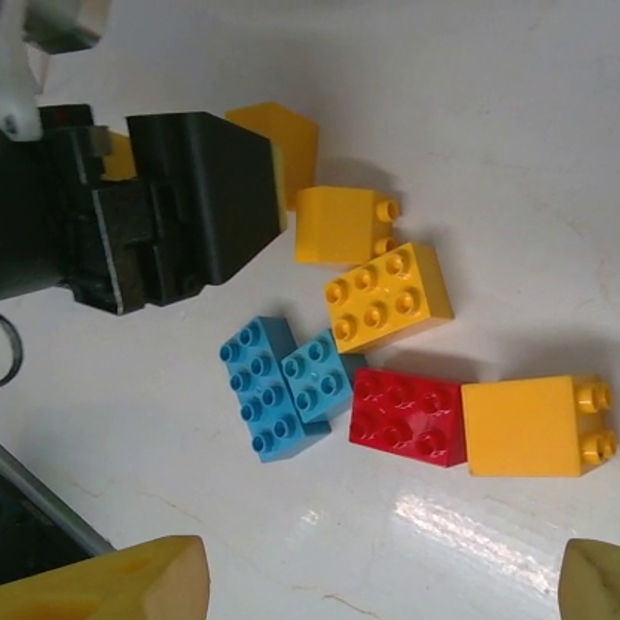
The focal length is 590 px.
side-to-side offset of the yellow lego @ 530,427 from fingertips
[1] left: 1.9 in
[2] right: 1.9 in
[2] right: 1.9 in
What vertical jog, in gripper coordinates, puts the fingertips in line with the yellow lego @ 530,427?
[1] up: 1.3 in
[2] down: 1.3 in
[2] down: 1.3 in
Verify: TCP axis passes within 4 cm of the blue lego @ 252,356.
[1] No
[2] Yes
[1] No
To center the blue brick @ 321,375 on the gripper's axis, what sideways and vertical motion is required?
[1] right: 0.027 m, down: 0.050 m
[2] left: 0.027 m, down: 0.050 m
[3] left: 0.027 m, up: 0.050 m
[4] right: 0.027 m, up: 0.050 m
[2] left: 0.027 m, down: 0.050 m
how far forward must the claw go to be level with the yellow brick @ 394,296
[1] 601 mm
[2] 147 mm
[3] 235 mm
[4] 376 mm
[2] 147 mm
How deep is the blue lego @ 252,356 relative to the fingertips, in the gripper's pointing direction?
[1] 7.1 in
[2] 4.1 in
[1] 7.1 in
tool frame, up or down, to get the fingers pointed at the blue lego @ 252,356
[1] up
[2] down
[2] down
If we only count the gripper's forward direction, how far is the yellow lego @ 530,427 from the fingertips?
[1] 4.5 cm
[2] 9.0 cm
[2] 9.0 cm
